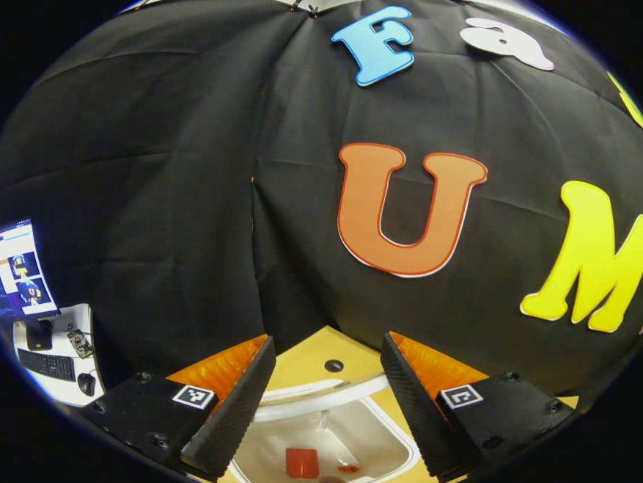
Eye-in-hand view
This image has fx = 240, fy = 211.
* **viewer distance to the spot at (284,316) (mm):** 694
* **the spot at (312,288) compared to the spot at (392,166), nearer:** spot at (392,166)
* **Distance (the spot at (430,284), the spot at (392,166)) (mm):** 272
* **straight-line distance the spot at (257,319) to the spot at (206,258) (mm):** 289
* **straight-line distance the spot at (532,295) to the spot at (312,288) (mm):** 517
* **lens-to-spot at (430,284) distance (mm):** 410
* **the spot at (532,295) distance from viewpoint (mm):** 289
